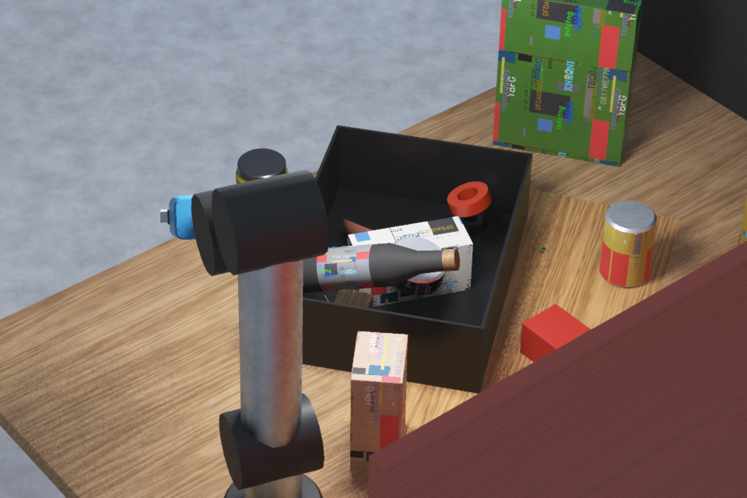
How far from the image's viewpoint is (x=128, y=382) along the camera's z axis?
2.699 m

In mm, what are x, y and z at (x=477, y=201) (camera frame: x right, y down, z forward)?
(150, -69, 2824)

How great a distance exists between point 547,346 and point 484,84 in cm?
198.0

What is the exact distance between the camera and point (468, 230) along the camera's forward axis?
115.73 inches

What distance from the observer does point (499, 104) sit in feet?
10.094

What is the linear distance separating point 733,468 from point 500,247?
29.56 inches

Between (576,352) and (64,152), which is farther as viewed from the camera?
(64,152)

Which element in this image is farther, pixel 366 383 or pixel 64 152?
pixel 64 152

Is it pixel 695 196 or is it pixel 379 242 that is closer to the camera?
pixel 379 242

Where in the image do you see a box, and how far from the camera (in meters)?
(377, 394), 2.486 meters

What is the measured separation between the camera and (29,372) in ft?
8.899

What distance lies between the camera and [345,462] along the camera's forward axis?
2.587 metres

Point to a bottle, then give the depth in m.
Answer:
(373, 266), 2.655 m

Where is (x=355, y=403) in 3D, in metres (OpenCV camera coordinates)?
(-0.022, 0.197, 2.499)

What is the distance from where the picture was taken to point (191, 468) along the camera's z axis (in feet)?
8.451

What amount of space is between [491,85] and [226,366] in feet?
6.613

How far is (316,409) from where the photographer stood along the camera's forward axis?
8.736 ft

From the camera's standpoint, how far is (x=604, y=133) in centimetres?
305.5

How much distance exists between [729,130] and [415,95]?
4.886 ft
